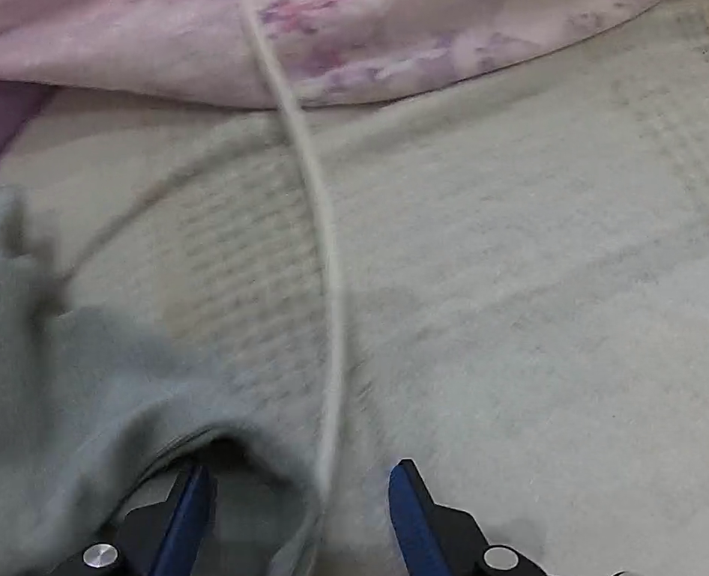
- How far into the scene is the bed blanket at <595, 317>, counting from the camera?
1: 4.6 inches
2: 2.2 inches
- 1
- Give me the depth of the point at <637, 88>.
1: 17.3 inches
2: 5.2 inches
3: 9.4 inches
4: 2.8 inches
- 2
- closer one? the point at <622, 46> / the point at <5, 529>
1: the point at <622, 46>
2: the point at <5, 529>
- 2
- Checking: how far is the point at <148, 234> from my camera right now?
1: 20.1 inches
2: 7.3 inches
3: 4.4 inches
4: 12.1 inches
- 2
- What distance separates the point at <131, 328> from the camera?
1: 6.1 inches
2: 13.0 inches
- 1
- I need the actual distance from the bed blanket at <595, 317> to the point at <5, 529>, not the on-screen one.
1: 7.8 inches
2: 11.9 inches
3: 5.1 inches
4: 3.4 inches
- 1
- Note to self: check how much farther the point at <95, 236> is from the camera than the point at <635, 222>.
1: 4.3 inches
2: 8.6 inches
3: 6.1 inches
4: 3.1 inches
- 4
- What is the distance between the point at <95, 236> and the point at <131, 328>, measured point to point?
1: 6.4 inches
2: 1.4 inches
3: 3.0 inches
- 3
